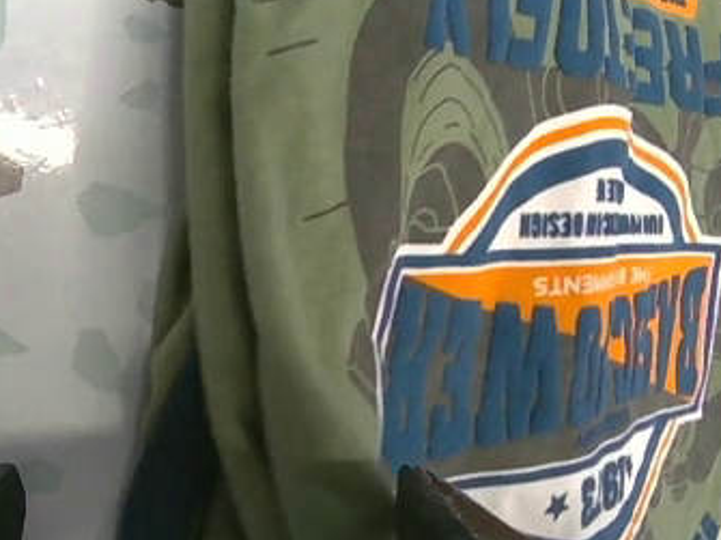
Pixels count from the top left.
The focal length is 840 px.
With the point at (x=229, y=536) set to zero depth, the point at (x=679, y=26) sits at 10.2 cm.
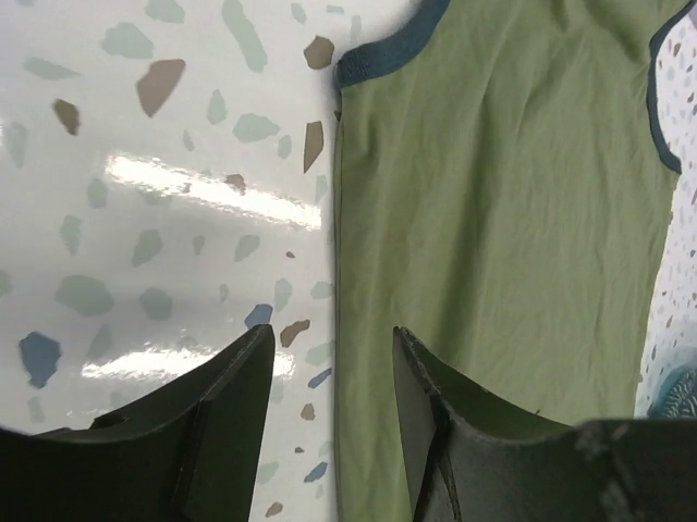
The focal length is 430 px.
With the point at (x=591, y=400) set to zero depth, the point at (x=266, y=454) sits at -22.4 cm.
